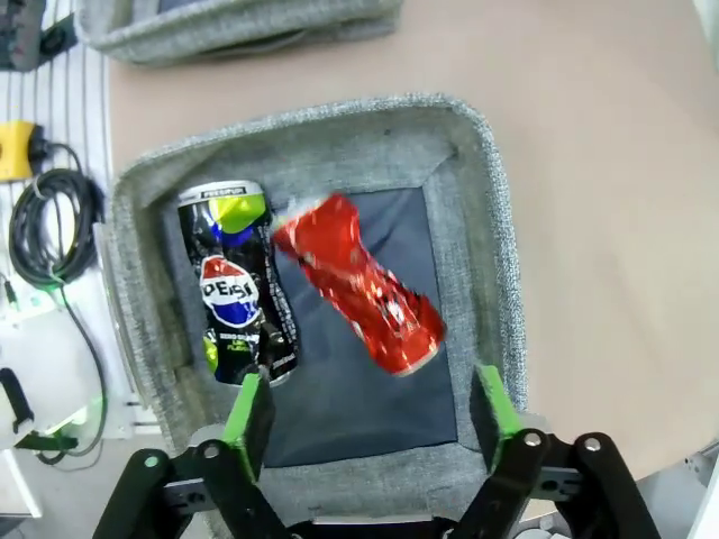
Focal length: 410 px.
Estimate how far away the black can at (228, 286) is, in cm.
25.9
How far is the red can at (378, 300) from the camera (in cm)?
25.9
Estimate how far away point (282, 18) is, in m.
0.211
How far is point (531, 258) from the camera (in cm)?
29.5
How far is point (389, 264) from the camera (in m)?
0.283
